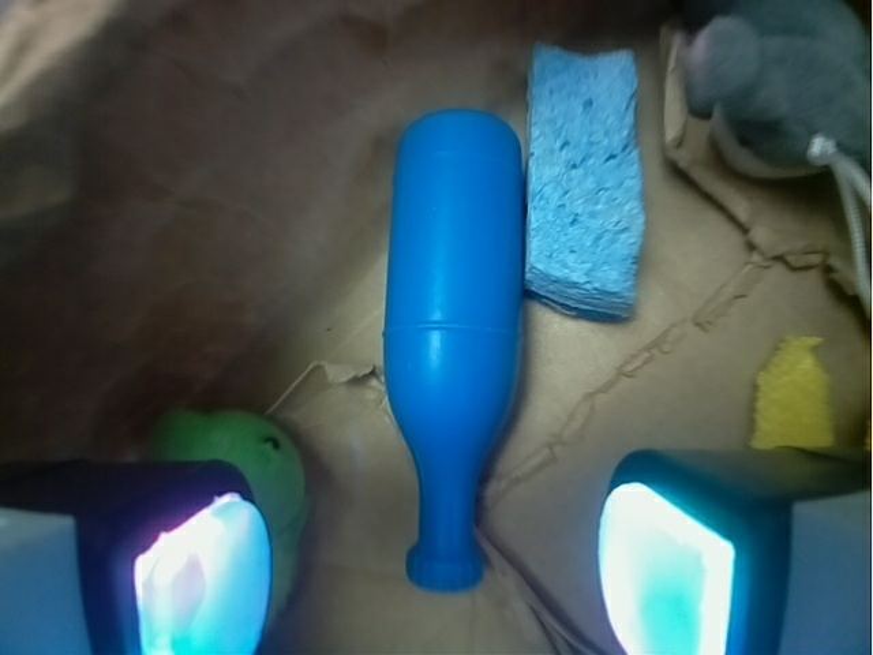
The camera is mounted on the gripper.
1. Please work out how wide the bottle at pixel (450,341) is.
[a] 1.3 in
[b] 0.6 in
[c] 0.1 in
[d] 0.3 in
a
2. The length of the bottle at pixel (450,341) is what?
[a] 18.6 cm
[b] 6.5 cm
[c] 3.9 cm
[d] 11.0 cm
d
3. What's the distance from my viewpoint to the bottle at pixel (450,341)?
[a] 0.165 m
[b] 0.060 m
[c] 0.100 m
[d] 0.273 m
c
